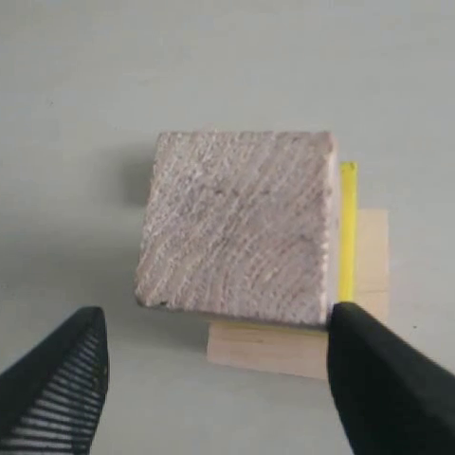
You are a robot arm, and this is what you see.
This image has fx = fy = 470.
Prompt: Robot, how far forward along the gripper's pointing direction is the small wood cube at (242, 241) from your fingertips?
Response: 12 millimetres

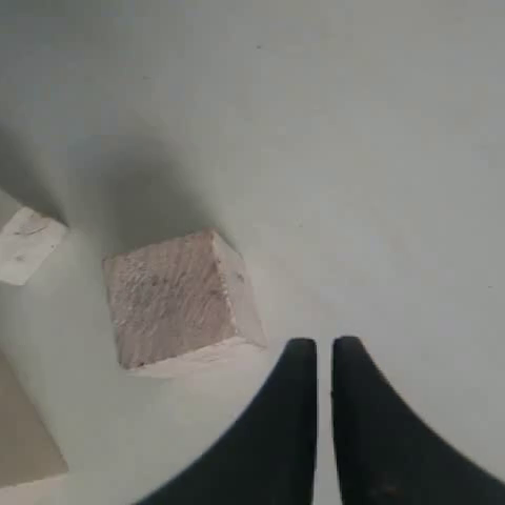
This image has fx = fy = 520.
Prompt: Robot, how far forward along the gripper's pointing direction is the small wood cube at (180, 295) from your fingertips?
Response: 94 millimetres

